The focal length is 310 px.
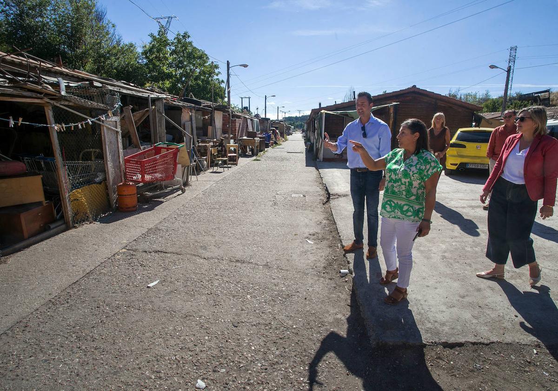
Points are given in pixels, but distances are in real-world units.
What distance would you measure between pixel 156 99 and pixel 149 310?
7265 millimetres

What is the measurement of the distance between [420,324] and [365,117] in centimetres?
234

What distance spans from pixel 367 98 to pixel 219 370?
3158 mm

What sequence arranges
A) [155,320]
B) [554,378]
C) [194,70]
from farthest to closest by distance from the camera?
[194,70] > [155,320] > [554,378]

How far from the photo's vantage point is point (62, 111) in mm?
6766

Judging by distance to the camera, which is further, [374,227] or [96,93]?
[96,93]

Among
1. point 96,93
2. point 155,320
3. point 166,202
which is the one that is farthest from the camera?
point 166,202

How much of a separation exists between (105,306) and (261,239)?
2.37 meters

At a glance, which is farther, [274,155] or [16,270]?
[274,155]

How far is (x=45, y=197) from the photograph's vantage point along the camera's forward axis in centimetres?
585

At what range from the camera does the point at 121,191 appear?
6.14 meters

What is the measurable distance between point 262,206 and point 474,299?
15.0 ft

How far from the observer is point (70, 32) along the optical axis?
2119 centimetres

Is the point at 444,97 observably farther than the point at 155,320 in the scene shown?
Yes

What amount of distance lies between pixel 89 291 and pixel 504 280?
4.48 metres

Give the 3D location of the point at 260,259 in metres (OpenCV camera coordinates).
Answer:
(-0.25, 0.86, 4.09)

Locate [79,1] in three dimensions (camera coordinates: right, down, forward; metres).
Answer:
(-14.45, -14.08, 22.27)

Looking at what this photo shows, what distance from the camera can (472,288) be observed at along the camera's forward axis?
3.21 metres

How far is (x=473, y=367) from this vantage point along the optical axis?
88.0 inches

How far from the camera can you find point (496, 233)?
3.23 m

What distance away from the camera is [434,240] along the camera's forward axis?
15.0 ft

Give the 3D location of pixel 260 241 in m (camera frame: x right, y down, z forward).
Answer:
(-0.28, 0.72, 4.76)

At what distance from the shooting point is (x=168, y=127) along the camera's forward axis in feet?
39.4
